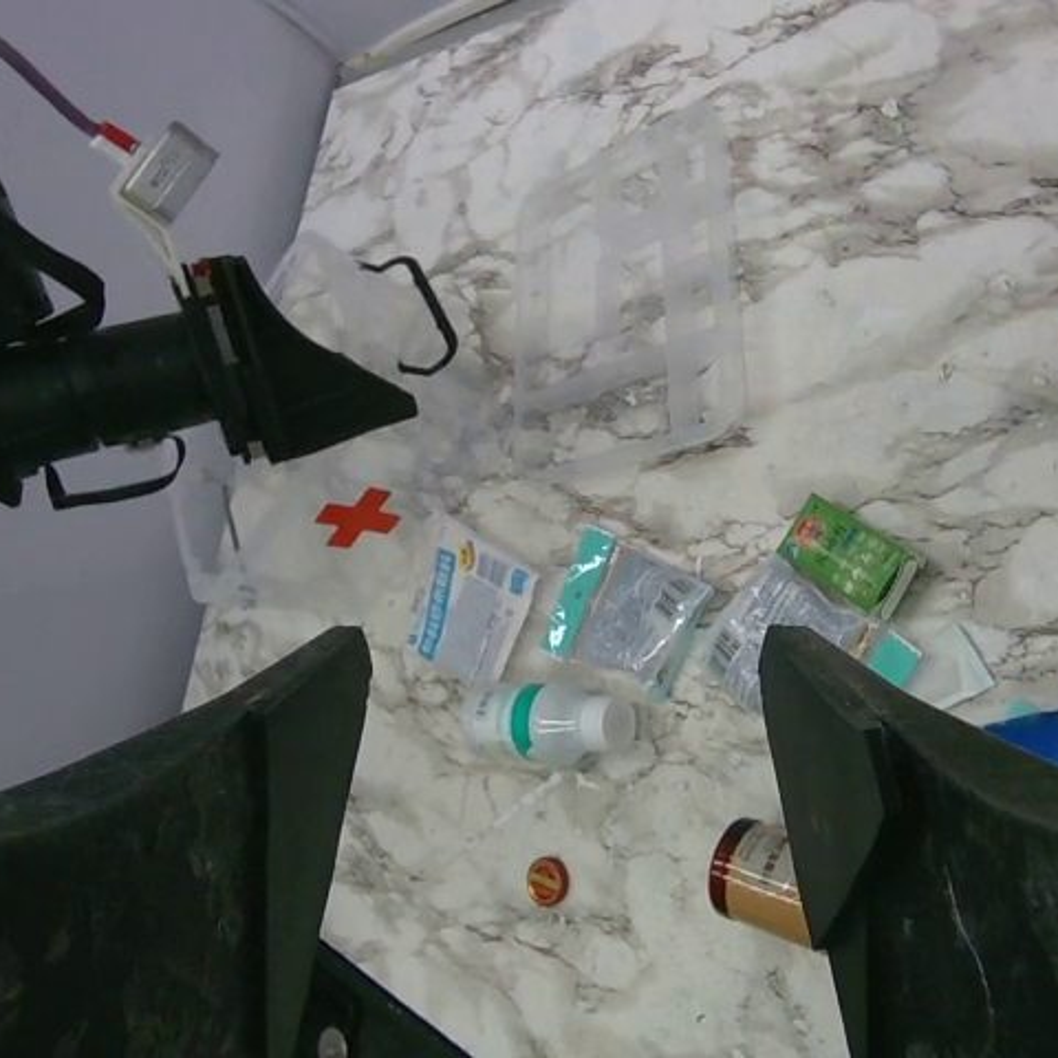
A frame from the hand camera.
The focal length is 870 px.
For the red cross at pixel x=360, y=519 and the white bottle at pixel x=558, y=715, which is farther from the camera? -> Looks like the red cross.
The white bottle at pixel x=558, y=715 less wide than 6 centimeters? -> Yes
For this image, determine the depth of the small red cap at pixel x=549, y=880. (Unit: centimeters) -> It's 48.4 centimeters away.
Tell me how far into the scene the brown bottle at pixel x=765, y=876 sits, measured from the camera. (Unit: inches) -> About 14.3 inches.
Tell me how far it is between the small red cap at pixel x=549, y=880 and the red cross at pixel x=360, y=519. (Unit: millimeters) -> Just about 320 millimeters.
